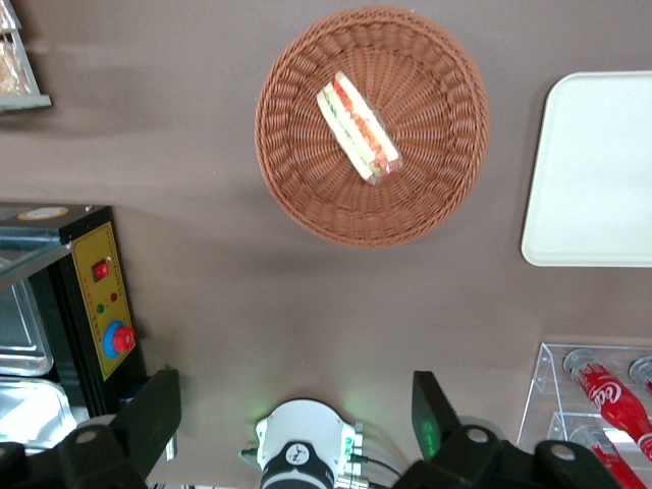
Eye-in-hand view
depth gap point 346,395 vs the flat cream rectangular tray located at 591,172: 18 cm
point 470,420 depth value: 71 cm
viewer distance to point 578,433: 64 cm
depth of point 132,292: 67 cm
spatial distance the flat cream rectangular tray located at 591,172 to point 470,420: 46 cm
3D dist point 111,364 to point 132,292: 12 cm
distance from camera to point 97,310: 58 cm
